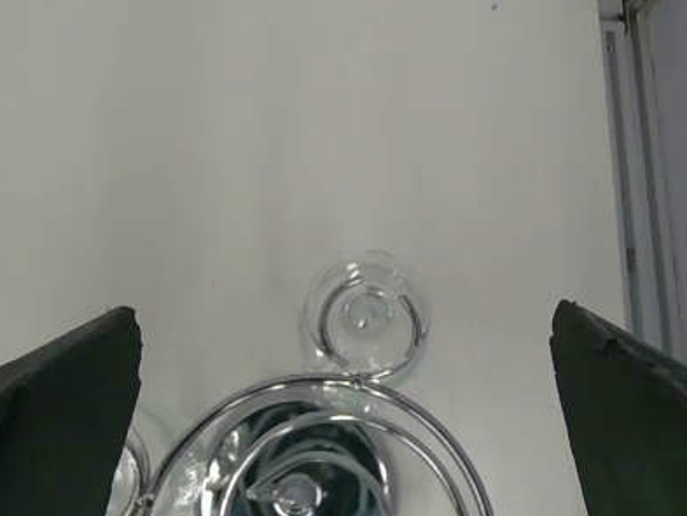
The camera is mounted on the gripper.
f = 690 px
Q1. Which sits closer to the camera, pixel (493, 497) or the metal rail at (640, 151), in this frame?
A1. Pixel (493, 497)

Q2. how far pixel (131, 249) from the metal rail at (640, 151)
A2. 0.449 metres

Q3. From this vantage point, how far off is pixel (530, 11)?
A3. 0.612 metres

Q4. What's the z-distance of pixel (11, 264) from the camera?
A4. 0.542 metres

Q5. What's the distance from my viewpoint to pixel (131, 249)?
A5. 0.548 metres

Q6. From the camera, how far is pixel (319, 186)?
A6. 0.566 metres

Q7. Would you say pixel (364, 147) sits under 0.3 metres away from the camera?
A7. No

